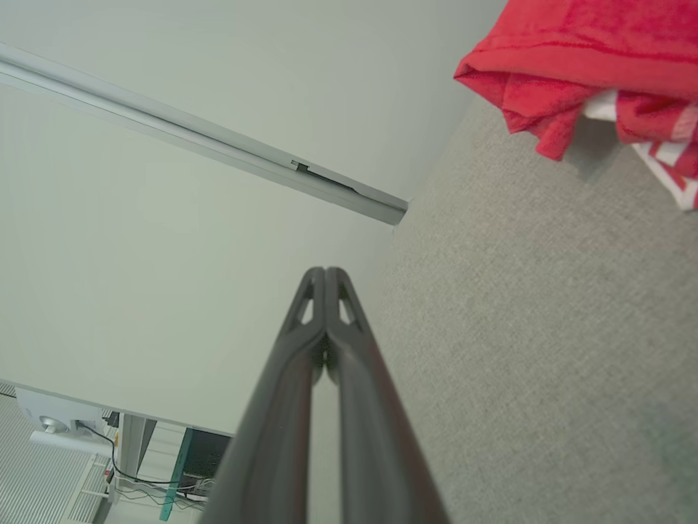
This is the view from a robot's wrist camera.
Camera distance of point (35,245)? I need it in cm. about 78.6 cm
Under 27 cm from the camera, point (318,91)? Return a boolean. false
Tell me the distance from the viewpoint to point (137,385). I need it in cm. about 111.0 cm
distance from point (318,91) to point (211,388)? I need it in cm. about 96.2 cm
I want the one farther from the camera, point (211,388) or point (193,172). point (211,388)
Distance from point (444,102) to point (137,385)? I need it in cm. about 118.8 cm
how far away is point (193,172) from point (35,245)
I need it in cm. about 45.7 cm
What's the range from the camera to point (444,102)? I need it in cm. about 63.9 cm
